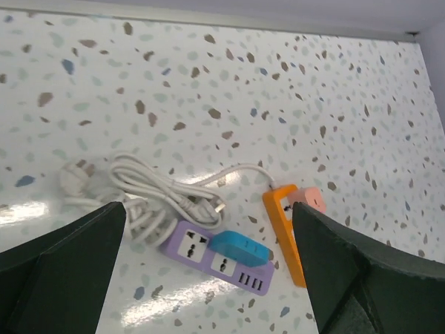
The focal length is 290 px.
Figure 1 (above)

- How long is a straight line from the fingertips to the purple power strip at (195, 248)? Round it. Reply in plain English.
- 0.24 m from the fingertips.
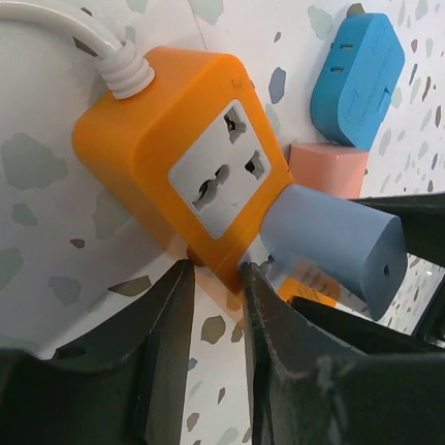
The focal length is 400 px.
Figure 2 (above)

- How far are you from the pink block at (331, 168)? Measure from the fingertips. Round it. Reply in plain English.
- About 0.07 m.
